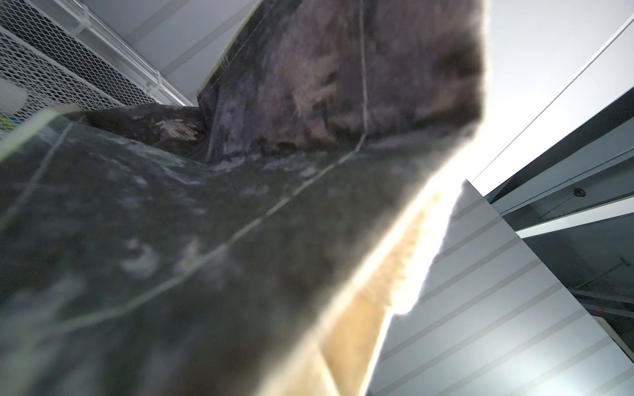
Q1. Along the viewing direction, how far away is the spot at (402, 354)? (in inches)
A1. 21

Q2. Give me the range from the camera to the spot at (538, 281). (in inches)
A2. 20

Q3. Based on this photo, what's the distance between the spot at (402, 354) and the spot at (109, 96)? (in inches)
A3. 29

Q4. From the camera, how far is the spot at (70, 22)? (in inches)
A4. 10

Q5. Guess how far the spot at (133, 94) is from the lens. (in inches)
A5. 13

Q6. Let me know how far beyond the spot at (196, 33) the spot at (402, 350) sits along the viewing direction. (in inches)
A6. 8

